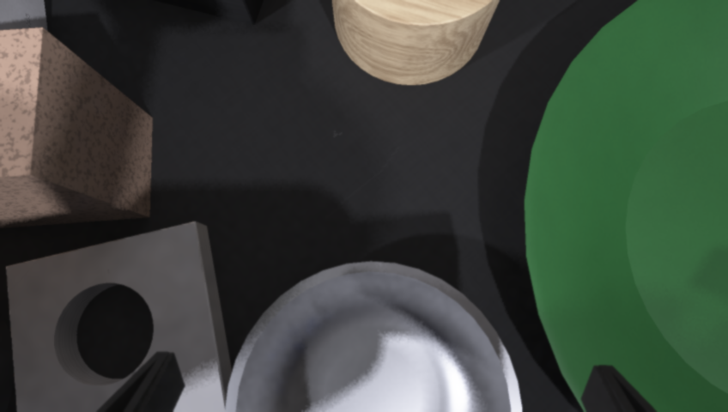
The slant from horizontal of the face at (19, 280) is 0°.
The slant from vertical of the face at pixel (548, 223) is 61°.
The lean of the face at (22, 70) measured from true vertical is 90°.
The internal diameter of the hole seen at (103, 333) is 0.03 m.
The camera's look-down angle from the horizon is 78°.
